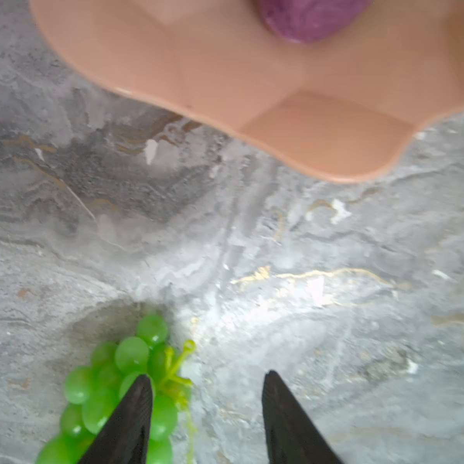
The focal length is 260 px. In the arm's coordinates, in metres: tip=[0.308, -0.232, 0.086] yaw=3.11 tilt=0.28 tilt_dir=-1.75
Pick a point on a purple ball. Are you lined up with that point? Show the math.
Purple ball: pixel (300, 20)
Going straight down, the gripper lands at: (198, 300)
Offset right in the image ≈ 0.041 m
Offset up in the image ≈ 0.130 m
Image right, in the arm's axes = (cos(yaw), sin(yaw)) = (cos(3.11), sin(3.11)) = (-1.000, 0.032)
Image up, in the arm's axes = (-sin(yaw), cos(yaw)) = (-0.032, -1.000)
Move = offset right × image right + offset up × image up = 0.041 × (-1.000, 0.032) + 0.130 × (-0.032, -1.000) = (-0.045, -0.129) m
Goal = tip + move = (0.308, -0.232) + (-0.045, -0.129) = (0.263, -0.361) m
Length of the move = √((-0.045)² + (-0.129)²) = 0.137 m
Lined up (within 0.02 m)? 0.137 ≥ 0.02, so no
